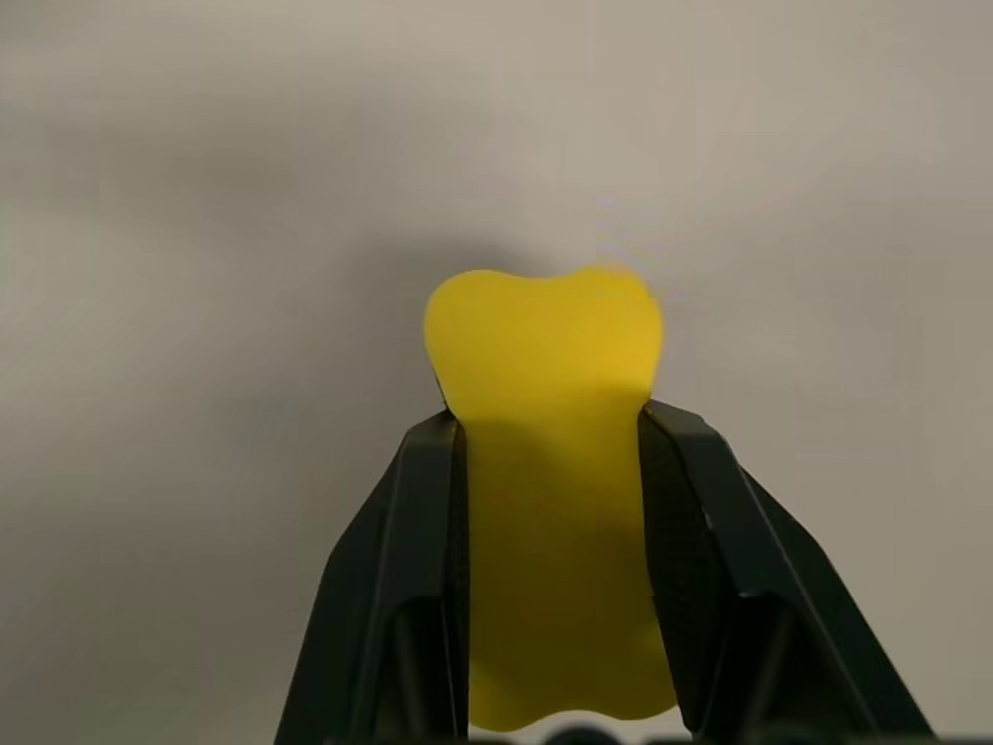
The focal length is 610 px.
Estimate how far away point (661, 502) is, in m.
0.079
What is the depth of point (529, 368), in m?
0.092
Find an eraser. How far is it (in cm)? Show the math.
Pixel: (546, 467)
Opposite edges: (541, 279), (557, 711)
Apparent size = sqrt((557 - 541)**2 + (711 - 279)**2) = 432 px
Actual size ~ 6.3 cm
Distance from the camera = focal length * actual size / apparent size = 610 * 6.3 / 432 = 8.9 cm
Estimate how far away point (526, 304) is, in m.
0.096
